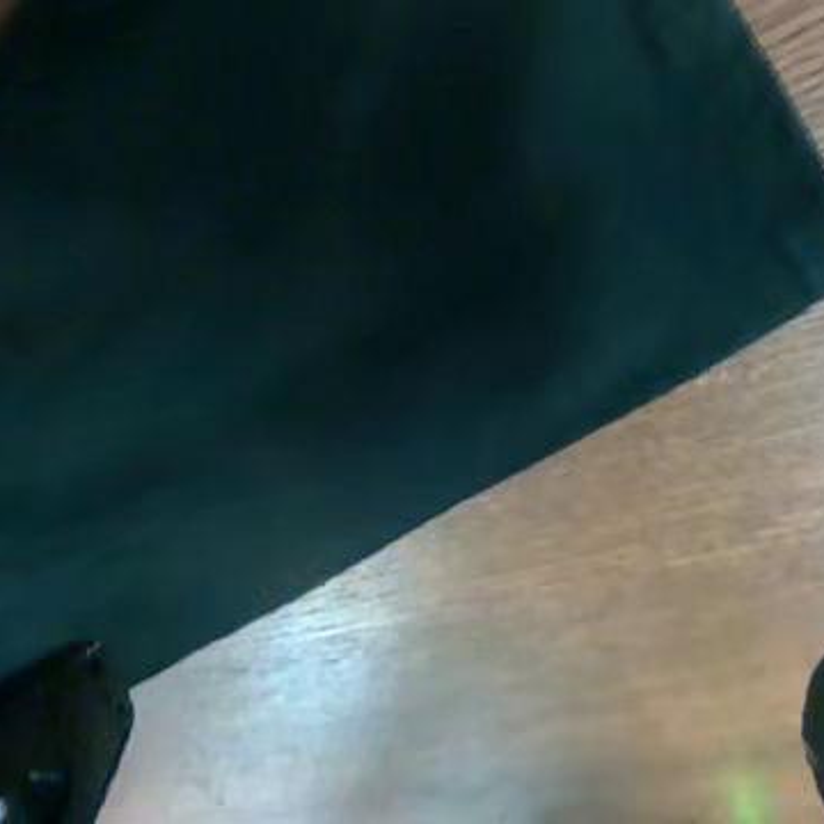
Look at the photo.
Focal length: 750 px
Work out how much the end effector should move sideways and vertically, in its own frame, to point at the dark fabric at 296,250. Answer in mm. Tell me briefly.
Go 40 mm left and 33 mm up.
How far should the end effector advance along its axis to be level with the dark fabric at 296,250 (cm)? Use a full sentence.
The approach depth from the fingertips to the dark fabric at 296,250 is about 10.0 cm.
